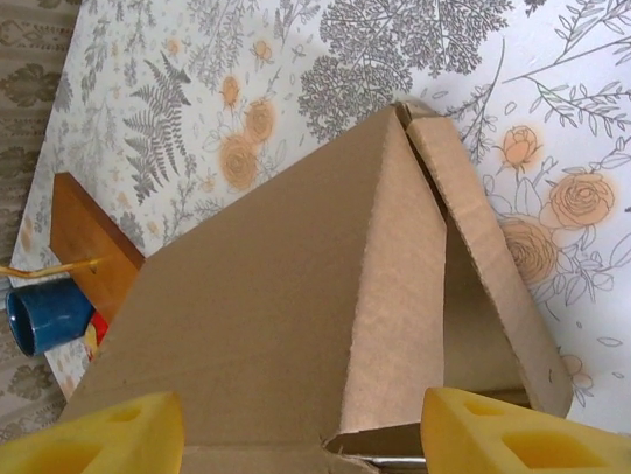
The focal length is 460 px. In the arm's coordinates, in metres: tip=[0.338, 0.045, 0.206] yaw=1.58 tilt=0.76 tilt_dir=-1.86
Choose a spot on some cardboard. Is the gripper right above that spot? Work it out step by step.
Cardboard: pixel (355, 286)
Spot straight below the gripper: (549, 239)
Offset right in the picture ~ -0.029 m
Offset up in the picture ~ 0.005 m, ignoring height (the point only appears below the landing spot because of the viewpoint)
Picture right, in the arm's axes = (cos(yaw), sin(yaw)) = (cos(1.58), sin(1.58)) = (-0.009, 1.000)
Picture up, in the arm's axes = (-sin(yaw), cos(yaw)) = (-1.000, -0.009)
Move = offset right * picture right + offset up * picture up = -0.029 * (-0.009, 1.000) + 0.005 * (-1.000, -0.009) = (-0.005, -0.029) m
Target = tip + move = (0.338, 0.045) + (-0.005, -0.029) = (0.333, 0.016) m
Length of the move = sqrt((-0.005)**2 + (-0.029)**2) = 0.029 m
Lined up (within 0.02 m)? 0.029 >= 0.02, so no
